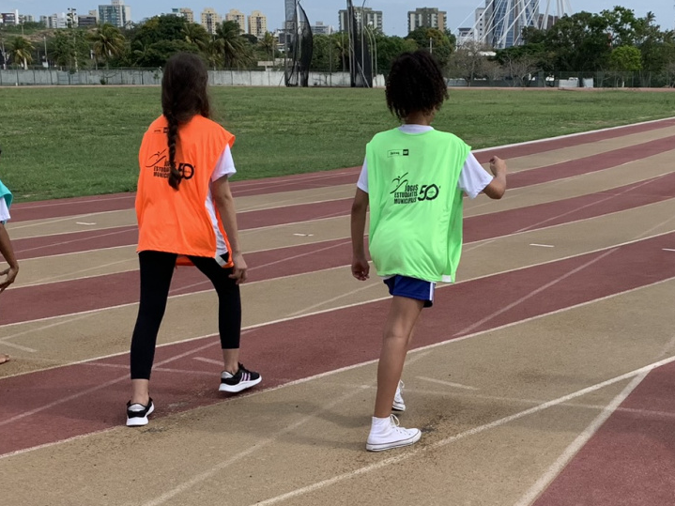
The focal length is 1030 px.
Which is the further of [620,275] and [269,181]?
[269,181]

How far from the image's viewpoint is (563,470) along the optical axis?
15.7ft

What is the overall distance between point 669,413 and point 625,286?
3697 mm

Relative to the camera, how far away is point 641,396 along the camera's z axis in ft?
19.3

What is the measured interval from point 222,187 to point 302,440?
1399 millimetres

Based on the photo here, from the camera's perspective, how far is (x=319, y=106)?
48656 mm

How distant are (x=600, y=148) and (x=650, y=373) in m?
19.4

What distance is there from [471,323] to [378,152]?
10.1 ft

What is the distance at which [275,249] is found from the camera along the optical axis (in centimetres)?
1157

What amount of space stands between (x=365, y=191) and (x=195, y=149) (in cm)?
96

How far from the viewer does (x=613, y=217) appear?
1370 centimetres

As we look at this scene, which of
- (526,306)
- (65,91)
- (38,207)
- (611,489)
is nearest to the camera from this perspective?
(611,489)

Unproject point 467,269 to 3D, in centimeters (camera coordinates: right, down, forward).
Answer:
(128, 16, 1006)

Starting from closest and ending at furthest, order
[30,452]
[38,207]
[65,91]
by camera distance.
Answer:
[30,452] < [38,207] < [65,91]

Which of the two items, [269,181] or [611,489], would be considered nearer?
[611,489]

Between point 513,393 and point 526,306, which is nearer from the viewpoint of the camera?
point 513,393

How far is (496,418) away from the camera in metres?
5.59

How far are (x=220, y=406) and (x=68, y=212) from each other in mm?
9666

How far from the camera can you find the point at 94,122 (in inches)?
1400

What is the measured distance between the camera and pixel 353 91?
80120mm

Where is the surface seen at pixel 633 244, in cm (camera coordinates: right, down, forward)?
(337, -11, 1143)

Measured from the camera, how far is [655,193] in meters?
16.3

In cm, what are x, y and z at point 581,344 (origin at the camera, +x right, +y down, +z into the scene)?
(174, 64, 716)
